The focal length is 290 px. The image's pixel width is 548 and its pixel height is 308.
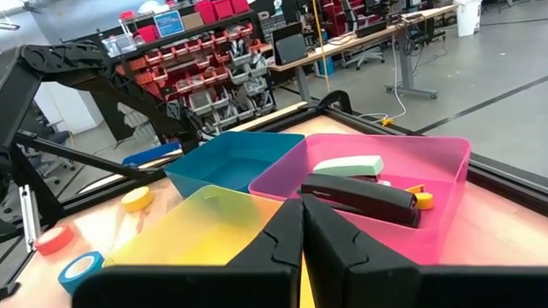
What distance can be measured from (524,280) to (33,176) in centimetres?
83.4

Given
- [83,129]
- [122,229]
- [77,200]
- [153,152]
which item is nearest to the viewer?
[122,229]

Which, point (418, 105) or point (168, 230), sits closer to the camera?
point (168, 230)

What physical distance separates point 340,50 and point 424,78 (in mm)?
1441

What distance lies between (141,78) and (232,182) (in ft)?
7.499

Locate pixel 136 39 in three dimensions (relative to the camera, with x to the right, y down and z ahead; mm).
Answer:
(-1200, -998, 2481)

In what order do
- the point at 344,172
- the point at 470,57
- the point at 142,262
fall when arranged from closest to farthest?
the point at 142,262 < the point at 344,172 < the point at 470,57

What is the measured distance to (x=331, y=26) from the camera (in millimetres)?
4420

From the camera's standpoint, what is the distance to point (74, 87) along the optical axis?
0.467 metres

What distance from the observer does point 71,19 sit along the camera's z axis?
444.8 centimetres

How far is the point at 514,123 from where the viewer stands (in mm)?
1975

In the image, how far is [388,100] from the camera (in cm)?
300.4

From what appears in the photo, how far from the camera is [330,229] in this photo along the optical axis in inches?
2.92

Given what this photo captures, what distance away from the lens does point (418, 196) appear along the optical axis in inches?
14.46

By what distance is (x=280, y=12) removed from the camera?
4496mm

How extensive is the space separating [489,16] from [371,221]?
20.759ft

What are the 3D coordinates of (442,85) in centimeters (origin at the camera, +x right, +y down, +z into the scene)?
(172.0, -70.2, 292.1)

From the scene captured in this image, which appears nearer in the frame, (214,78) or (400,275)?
(400,275)

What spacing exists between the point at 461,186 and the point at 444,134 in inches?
80.82

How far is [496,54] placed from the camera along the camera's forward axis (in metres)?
3.247

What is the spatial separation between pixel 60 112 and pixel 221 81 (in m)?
3.750

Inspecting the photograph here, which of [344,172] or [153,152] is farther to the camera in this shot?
[153,152]

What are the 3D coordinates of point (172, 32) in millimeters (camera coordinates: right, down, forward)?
(-774, -927, 2176)
